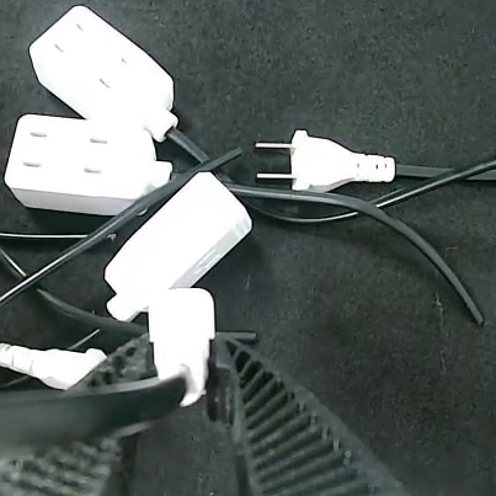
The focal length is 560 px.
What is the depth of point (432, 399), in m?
0.190
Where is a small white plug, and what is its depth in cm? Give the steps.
Pixel: (182, 328)
Opposite edges: (152, 349), (209, 345)
Size in pixels = √((209 − 152)² + (349 − 345)²) = 57 px
Real size ≈ 1.3 cm
Depth = focal length × real size / size in pixels = 560 × 1.3 / 57 = 12.8 cm
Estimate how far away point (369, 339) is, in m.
0.196
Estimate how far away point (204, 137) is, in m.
0.218
